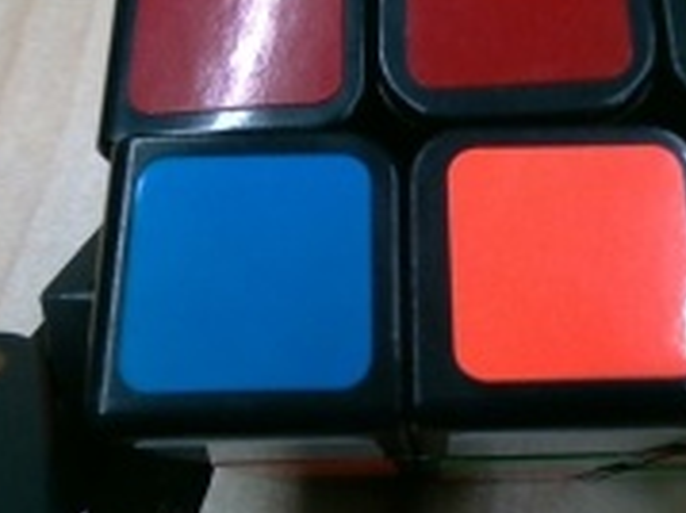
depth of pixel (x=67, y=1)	5 inches
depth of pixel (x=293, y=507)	4 inches
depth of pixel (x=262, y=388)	2 inches
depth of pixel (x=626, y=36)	2 inches
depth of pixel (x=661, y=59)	2 inches
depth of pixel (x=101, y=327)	2 inches
